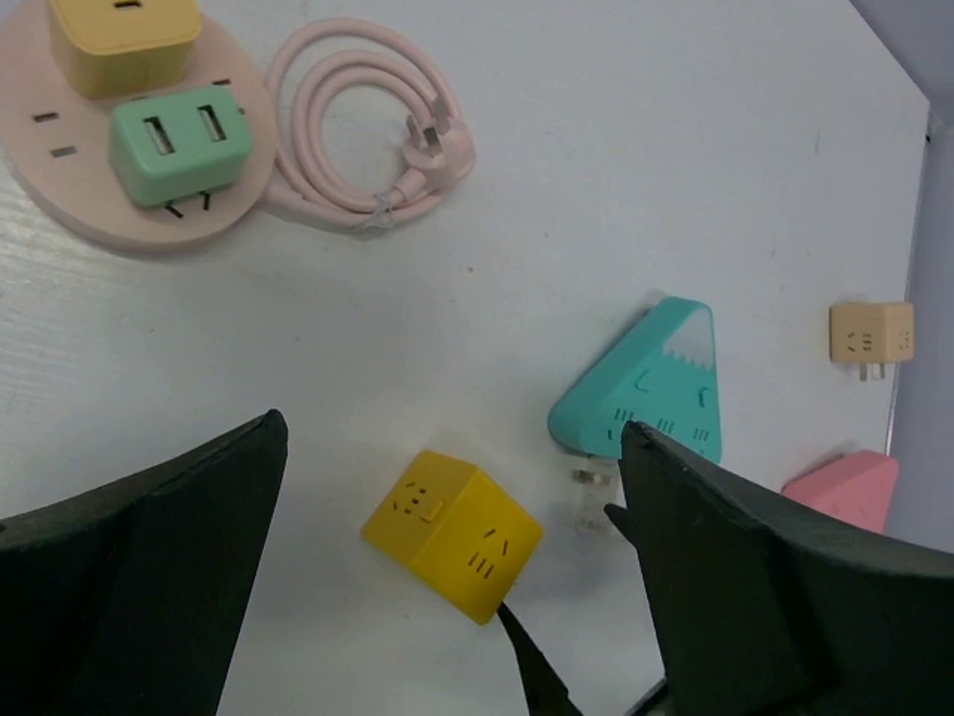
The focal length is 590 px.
Is the gripper's aim off the mint-green rectangular plastic plug seen at x=181, y=145 by no more than 5 centimetres?
(A) Yes
(B) No
(B)

Give the distance from the end effector fingertips to the teal triangular socket block.
(A) 26.2 centimetres
(B) 46.1 centimetres
(A)

How much space is there between your fingertips and the yellow cube seen at x=449, y=522?
(A) 3.3 centimetres
(B) 1.6 centimetres
(C) 13.9 centimetres
(D) 6.8 centimetres
(C)

How far ahead, along the approach direction, is the mint-green rectangular plastic plug seen at x=181, y=145 from the gripper fingers?
(A) 9.6 centimetres
(B) 4.7 centimetres
(A)

